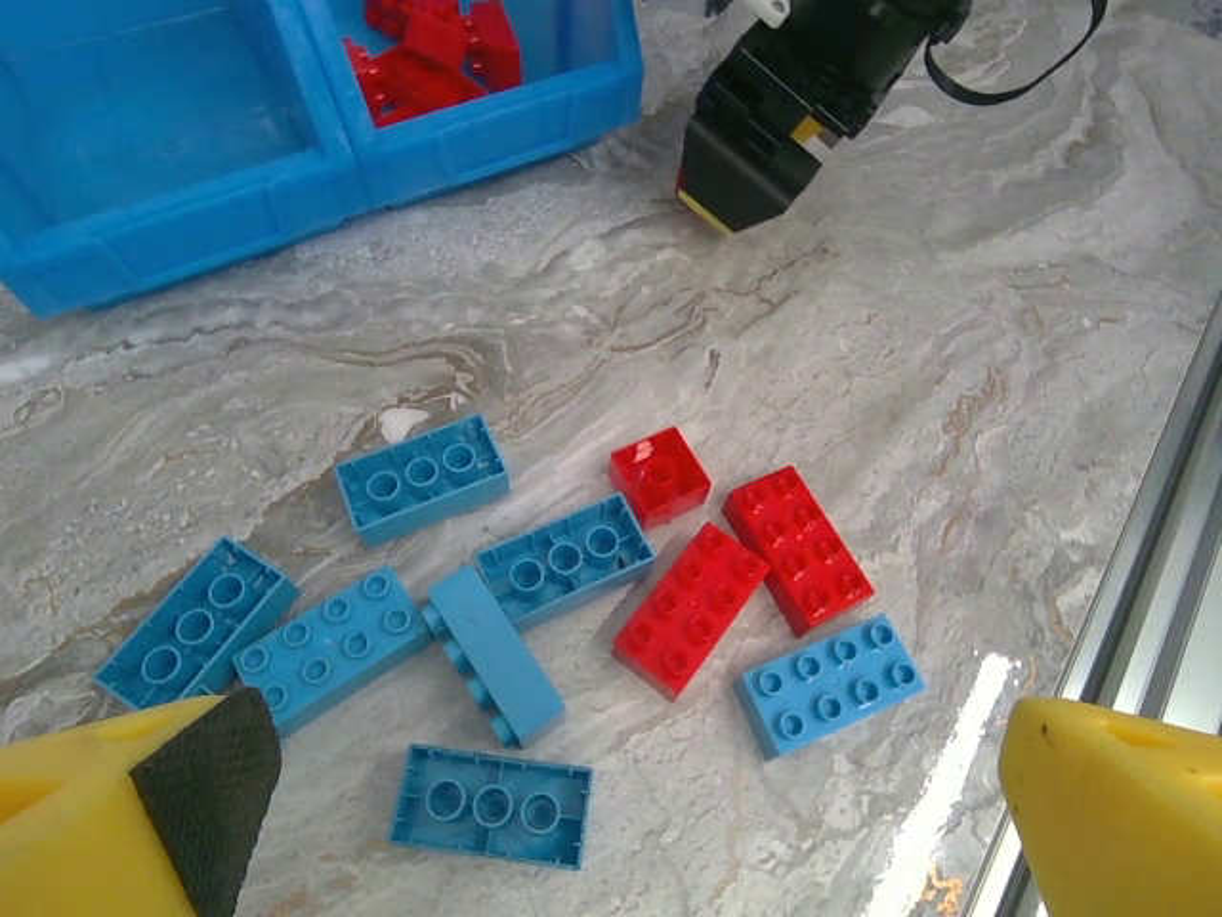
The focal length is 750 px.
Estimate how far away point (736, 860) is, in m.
0.265
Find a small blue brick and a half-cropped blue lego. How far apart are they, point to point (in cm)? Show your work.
Small blue brick: pixel (812, 692), depth ≈ 27.8 cm
Half-cropped blue lego: pixel (231, 600), depth ≈ 28.2 cm
Offset across the image ≈ 22.1 cm
Depth offset = 28.2 − 27.8 = 0.4 cm
Total distance = √(offset across the image² + depth offset²) = √(22.1² + 0.4²) = 22.1 cm
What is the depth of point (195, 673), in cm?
26.8
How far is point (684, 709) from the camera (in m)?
0.288
